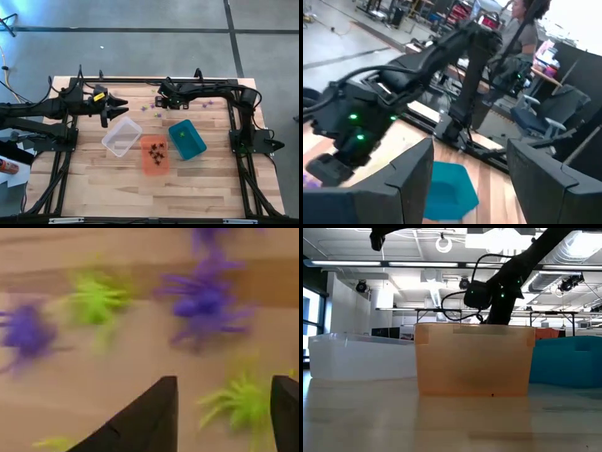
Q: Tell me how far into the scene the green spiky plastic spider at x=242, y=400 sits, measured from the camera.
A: Roughly 4.7 in.
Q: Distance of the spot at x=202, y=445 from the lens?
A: Roughly 5.1 in.
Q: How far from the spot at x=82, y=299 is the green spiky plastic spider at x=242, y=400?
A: Roughly 2.6 in.
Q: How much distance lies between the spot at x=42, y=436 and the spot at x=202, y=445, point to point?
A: Roughly 2.5 in.
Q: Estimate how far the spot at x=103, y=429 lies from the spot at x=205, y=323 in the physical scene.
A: Roughly 2.3 in.
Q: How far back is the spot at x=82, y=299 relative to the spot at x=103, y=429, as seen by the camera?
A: Roughly 2.4 in.
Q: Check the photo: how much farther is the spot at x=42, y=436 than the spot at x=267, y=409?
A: Roughly 1.4 in.
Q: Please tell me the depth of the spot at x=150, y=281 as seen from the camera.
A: Roughly 4.9 in.
